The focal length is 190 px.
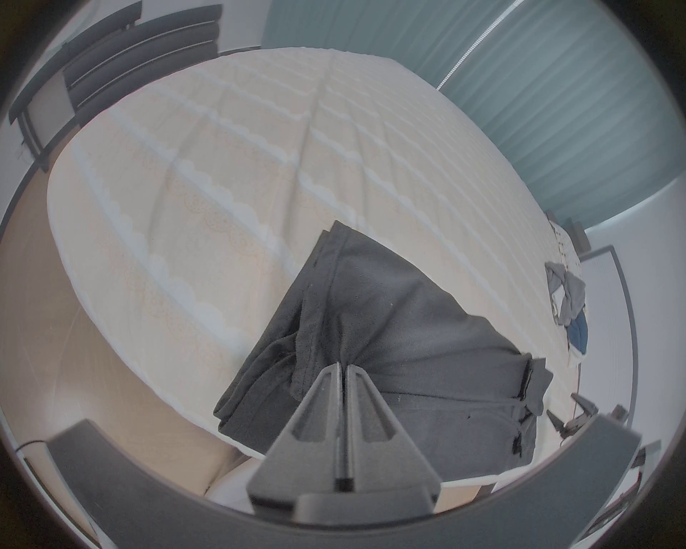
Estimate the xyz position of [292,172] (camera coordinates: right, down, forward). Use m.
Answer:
(-0.049, -0.101, 0.166)

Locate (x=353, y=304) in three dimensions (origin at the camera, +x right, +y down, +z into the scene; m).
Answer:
(0.009, 0.023, 0.141)

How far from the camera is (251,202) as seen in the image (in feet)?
0.470

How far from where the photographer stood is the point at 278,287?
0.436 feet

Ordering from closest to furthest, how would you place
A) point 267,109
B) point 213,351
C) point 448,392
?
point 213,351
point 448,392
point 267,109

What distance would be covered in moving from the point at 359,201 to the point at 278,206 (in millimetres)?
84

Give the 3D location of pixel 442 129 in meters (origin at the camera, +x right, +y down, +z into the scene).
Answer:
(0.267, -0.386, 0.378)

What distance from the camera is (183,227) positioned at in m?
0.116

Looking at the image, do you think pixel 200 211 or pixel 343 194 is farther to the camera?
pixel 343 194

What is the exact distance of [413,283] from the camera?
0.164 metres

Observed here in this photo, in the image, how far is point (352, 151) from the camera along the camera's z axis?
207 millimetres

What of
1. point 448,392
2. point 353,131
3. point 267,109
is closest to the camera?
point 448,392

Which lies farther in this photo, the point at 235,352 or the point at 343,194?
the point at 343,194

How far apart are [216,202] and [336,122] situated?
0.203m

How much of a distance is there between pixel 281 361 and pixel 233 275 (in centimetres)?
7.0

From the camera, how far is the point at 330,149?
0.196m

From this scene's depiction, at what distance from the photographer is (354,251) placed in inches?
6.06

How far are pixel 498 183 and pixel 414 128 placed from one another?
37.0 cm

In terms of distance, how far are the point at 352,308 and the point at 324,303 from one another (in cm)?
2.3

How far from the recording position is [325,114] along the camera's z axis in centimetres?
21.6

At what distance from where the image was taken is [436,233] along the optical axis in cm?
22.0

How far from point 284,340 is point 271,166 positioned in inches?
6.29
